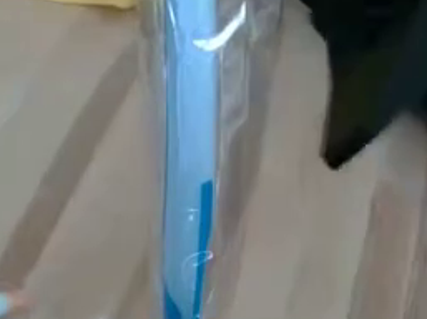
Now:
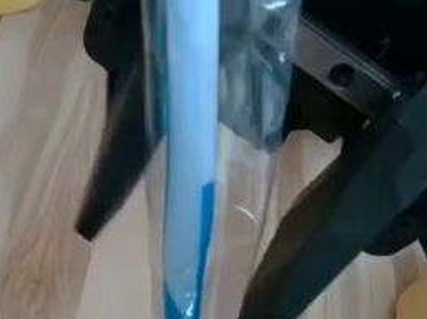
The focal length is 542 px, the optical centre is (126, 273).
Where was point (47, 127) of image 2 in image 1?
hidden
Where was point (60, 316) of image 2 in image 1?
hidden
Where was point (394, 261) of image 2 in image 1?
out of view
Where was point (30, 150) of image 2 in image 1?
hidden
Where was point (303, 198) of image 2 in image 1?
moved
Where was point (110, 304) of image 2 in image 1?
[243, 305]
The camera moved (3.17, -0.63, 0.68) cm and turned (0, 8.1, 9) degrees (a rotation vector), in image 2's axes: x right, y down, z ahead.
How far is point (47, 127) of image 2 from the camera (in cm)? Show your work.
Match in image 1: hidden, so can't triangulate
Estimated depth ≈ 31.2 cm
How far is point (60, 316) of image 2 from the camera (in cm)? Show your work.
Match in image 1: hidden, so can't triangulate
Estimated depth ≈ 27.3 cm
